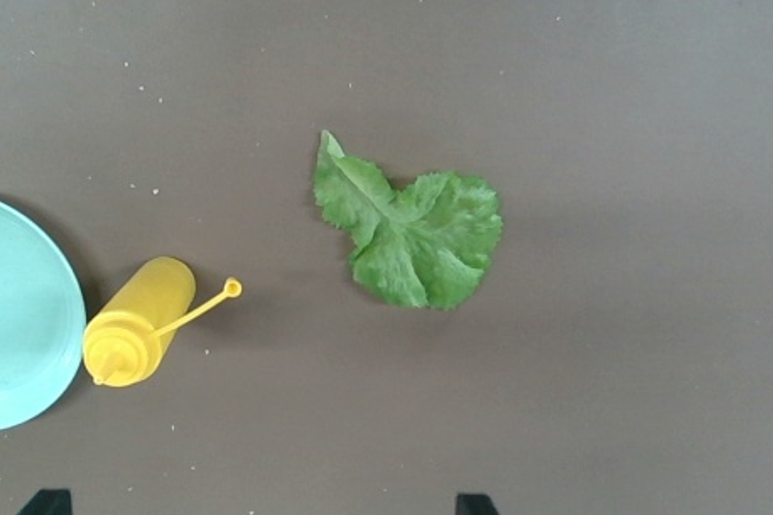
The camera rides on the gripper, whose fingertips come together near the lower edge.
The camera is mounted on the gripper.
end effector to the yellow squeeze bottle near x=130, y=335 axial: 22 cm
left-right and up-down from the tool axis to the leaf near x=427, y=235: 10 cm to the right; 5 cm up
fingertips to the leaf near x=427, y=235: 37 cm
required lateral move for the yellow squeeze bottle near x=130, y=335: Left
